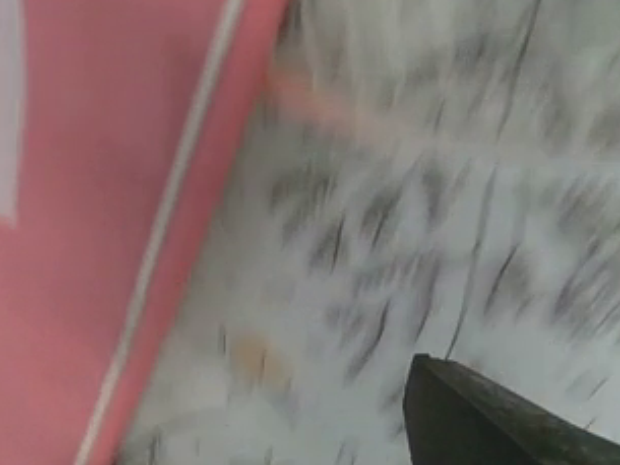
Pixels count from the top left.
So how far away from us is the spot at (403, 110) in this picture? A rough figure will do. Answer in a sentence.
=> Looking through the camera, the spot at (403, 110) is about 8 in away.
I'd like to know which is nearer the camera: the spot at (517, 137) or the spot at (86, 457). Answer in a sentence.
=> Of the spot at (517, 137) and the spot at (86, 457), the shallower in depth is the spot at (517, 137).
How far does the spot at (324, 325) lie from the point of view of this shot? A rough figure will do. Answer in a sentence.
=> Along the camera's viewing axis, the spot at (324, 325) is 9 in out.
